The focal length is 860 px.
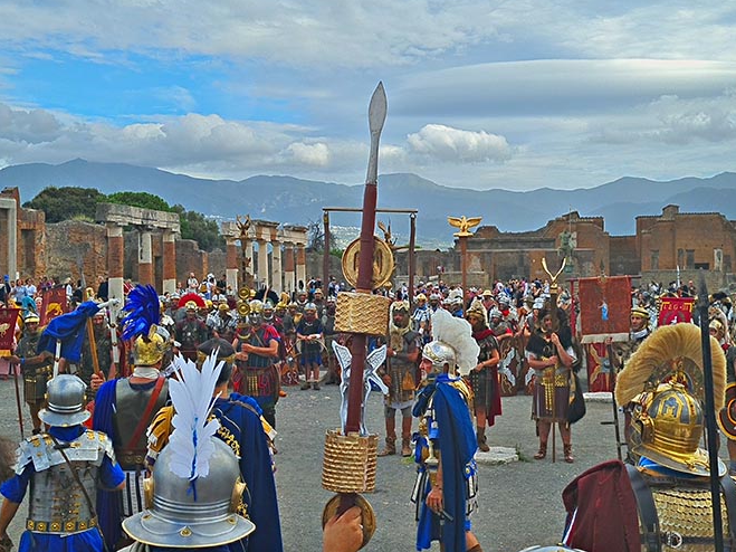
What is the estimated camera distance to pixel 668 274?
6501cm

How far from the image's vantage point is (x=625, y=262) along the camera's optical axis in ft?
230

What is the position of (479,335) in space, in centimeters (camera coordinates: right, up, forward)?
(146, -78, 1121)

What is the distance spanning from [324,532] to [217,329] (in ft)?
37.1

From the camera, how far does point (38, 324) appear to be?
43.0 ft

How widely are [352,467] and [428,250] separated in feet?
207

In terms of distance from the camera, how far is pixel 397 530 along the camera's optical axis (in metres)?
7.59

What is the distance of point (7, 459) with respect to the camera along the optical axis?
2.80m

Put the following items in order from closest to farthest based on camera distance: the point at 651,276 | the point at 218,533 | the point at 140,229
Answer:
the point at 218,533 < the point at 140,229 < the point at 651,276

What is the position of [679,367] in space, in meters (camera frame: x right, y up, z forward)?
(1.25, -0.36, 3.43)

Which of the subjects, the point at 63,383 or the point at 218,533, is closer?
the point at 218,533

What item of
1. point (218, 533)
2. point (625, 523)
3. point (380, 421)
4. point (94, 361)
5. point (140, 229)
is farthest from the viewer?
point (140, 229)

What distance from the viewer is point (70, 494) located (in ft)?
15.3

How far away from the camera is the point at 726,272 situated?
216ft

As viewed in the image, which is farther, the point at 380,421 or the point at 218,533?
the point at 380,421

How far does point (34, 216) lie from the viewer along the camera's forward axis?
34.6 meters

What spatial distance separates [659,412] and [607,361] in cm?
1387

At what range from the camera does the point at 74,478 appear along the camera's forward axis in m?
4.68

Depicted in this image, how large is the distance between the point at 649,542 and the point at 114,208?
3919 centimetres

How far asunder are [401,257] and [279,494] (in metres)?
41.7

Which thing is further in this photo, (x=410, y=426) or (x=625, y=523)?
(x=410, y=426)

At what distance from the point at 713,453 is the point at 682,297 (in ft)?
39.4

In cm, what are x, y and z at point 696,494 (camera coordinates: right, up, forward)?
(113, -75, 295)
